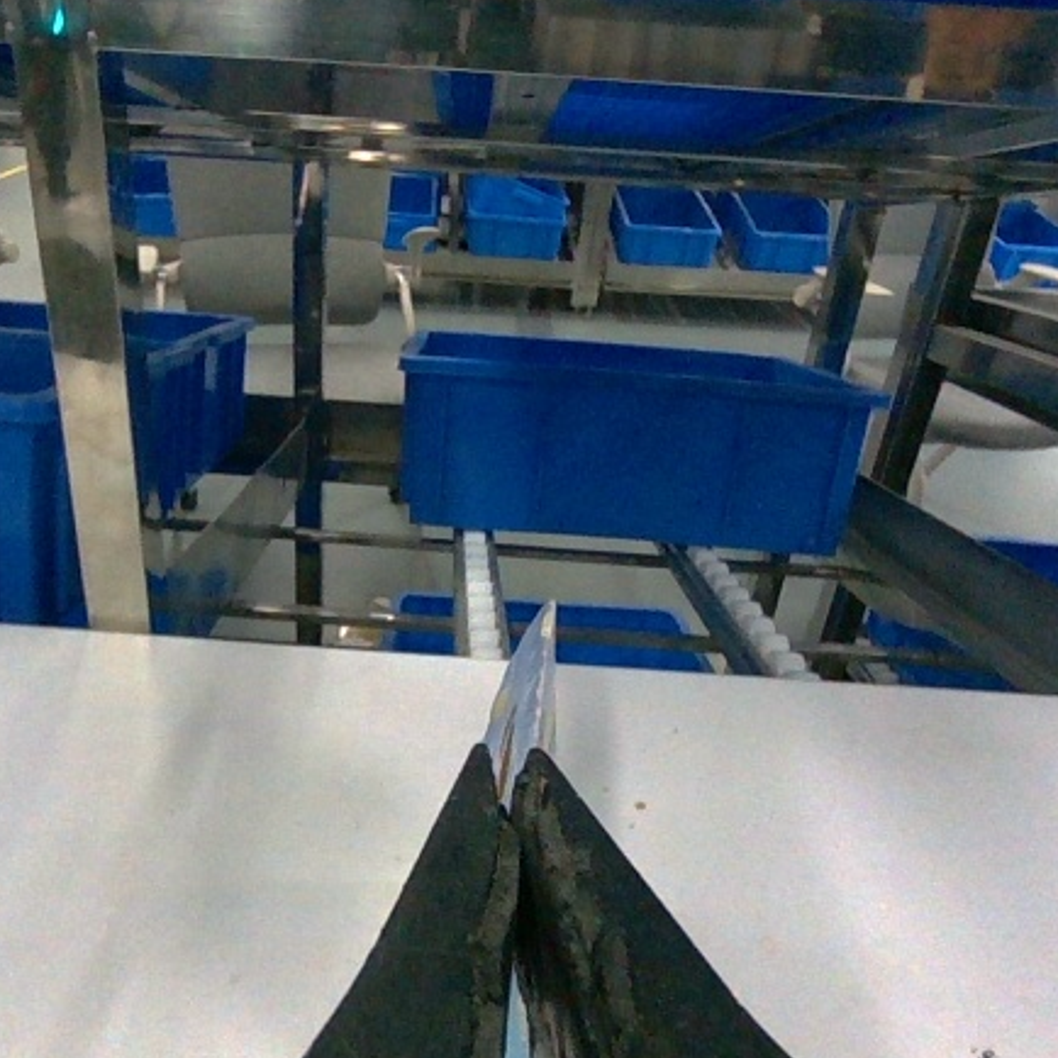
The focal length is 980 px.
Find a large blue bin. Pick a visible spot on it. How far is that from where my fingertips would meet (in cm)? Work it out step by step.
Where the fingertips would meet: pixel (507, 770), depth ~ 10.1 cm
Large blue bin: pixel (532, 432), depth ~ 95.4 cm
Ahead = object depth - fingertip depth = 95.4 - 10.1 = 85.3 cm
Right of the fingertips ~ 10.1 cm
Down from the fingertips ~ -13.9 cm
Distance = sqrt(ahead**2 + right**2 + down**2) = sqrt(85.3**2 + 10.1**2 + (-13.9)**2) = 87.0 cm
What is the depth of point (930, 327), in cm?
110.5
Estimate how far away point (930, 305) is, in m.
1.097
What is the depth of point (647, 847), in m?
0.446
